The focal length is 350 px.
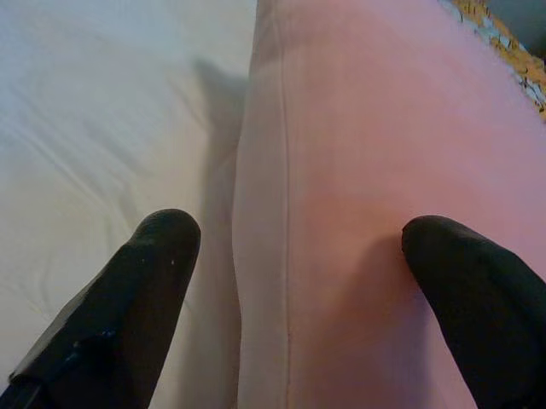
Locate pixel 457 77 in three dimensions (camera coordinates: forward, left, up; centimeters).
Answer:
(18.2, -9.5, 6.8)

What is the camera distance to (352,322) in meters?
0.097

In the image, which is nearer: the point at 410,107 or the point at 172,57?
the point at 410,107

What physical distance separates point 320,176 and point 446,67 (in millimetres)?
112

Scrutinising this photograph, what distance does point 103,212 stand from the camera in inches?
8.03

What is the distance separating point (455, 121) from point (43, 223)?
21.3cm

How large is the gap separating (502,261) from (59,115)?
249 mm

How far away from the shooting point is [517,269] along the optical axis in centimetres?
7.0

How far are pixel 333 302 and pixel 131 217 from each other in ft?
0.503

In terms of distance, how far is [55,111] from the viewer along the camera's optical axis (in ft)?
0.729

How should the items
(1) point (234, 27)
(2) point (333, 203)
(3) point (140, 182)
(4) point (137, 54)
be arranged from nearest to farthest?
(2) point (333, 203) → (3) point (140, 182) → (4) point (137, 54) → (1) point (234, 27)

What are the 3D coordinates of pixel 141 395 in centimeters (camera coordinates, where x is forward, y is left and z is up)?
(6.8, 2.7, -3.7)

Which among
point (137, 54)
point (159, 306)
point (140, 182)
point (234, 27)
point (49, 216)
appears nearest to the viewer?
point (159, 306)

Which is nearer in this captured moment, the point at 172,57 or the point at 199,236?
the point at 199,236

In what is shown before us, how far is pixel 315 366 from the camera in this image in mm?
96

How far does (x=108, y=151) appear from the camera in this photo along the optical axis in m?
0.226

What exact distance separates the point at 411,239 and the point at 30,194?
19.6cm

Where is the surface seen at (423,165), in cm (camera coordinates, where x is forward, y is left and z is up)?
(13.3, -5.6, 1.6)

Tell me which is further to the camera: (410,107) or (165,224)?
(410,107)

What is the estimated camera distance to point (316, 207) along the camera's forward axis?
121 mm

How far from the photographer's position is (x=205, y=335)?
19.7cm

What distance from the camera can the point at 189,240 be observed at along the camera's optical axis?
9.4cm

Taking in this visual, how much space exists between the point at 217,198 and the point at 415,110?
0.484 feet
